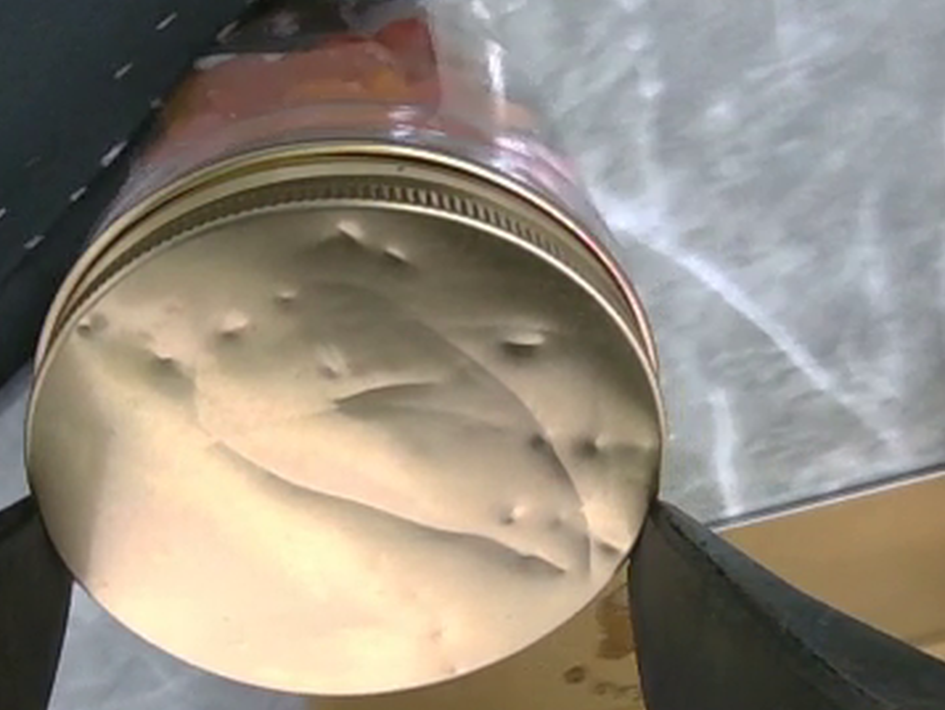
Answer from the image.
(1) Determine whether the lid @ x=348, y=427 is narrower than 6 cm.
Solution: No
